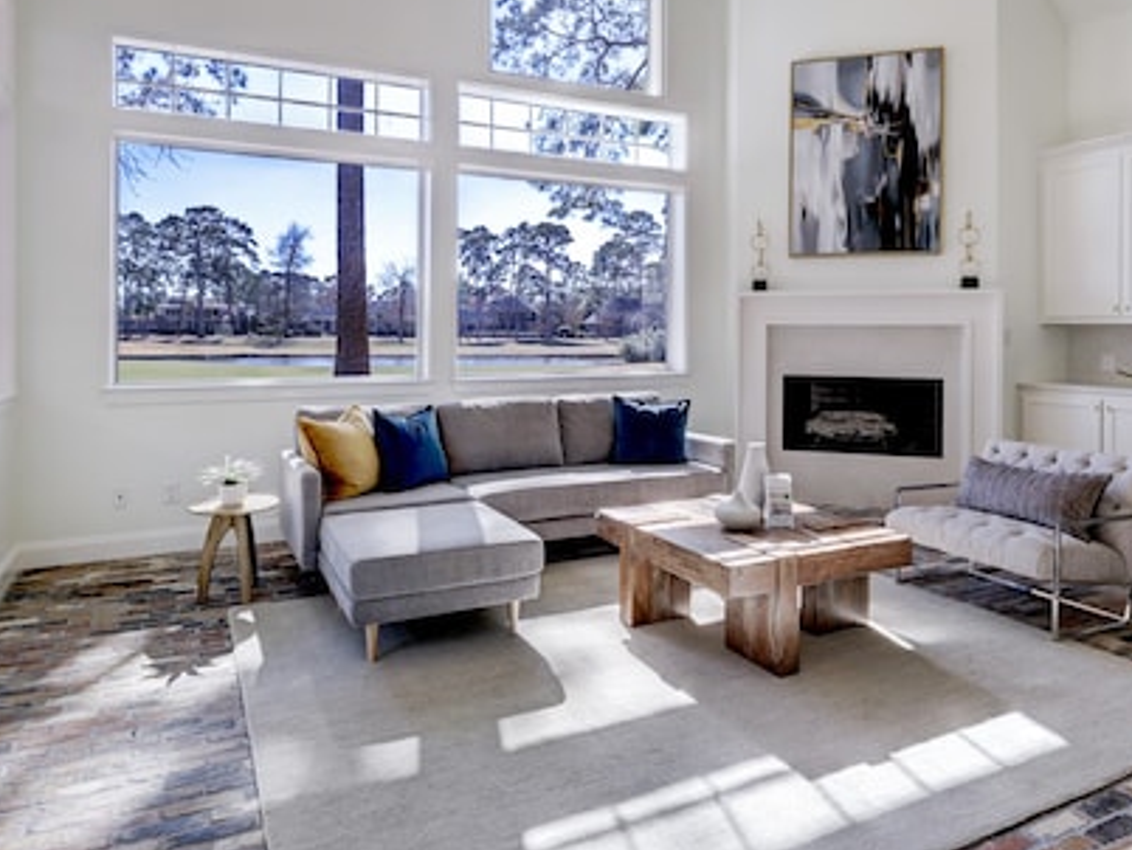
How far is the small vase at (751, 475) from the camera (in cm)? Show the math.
Endpoints: (758, 441), (749, 506)
Actual span ≈ 28.2 cm
Span in pixels = sqrt((758 - 749)^2 + (506 - 441)^2) = 66 px
Focal length ≈ 820 px
Distance from the camera = focal length * actual span / span in pixels = 820 * 28.2 / 66 = 350.4 cm
